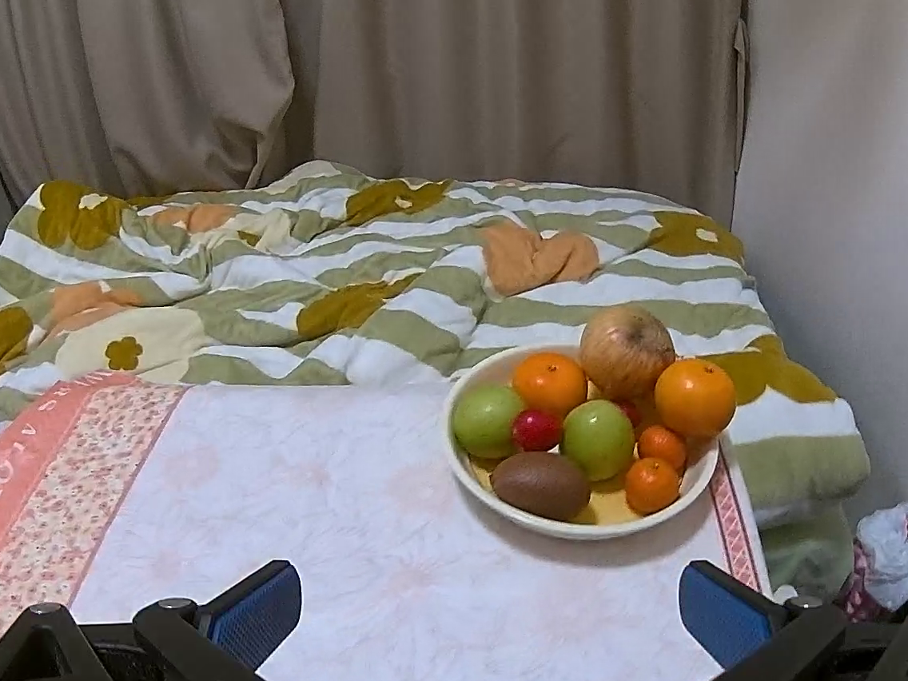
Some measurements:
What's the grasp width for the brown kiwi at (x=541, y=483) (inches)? around 1.6 inches
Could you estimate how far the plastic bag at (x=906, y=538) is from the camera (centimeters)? around 67.0 centimeters
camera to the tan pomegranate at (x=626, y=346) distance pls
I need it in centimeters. around 41.4 centimeters
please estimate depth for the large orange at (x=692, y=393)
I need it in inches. around 15.3 inches
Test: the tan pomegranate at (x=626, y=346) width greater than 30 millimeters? yes
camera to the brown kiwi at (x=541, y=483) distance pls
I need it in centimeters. around 36.5 centimeters
